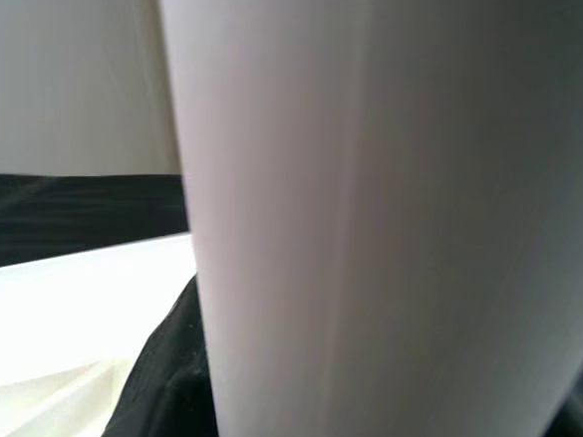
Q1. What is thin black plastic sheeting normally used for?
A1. It is normally used for covering, wrapping or bagging things.

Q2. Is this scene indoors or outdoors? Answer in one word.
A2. Indoors

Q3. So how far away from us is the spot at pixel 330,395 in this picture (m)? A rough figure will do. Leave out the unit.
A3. 0.06

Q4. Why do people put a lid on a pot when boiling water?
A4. The lid traps heat so the water boils faster.

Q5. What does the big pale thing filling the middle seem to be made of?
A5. Smooth, matte material, perhaps plastic or paper

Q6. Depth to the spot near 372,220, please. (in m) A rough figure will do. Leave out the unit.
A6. 0.05

